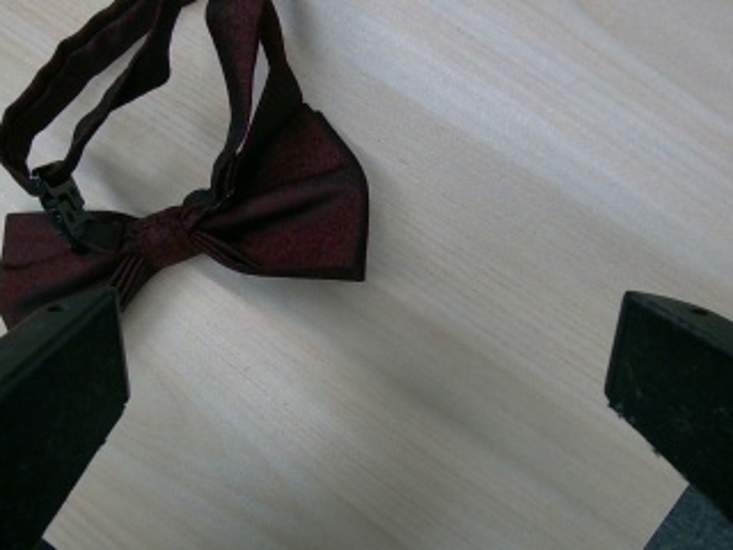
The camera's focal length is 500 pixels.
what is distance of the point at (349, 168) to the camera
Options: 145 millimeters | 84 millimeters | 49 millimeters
145 millimeters
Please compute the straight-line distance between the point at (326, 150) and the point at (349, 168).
10 millimeters
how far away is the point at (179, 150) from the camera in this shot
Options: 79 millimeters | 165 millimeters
165 millimeters
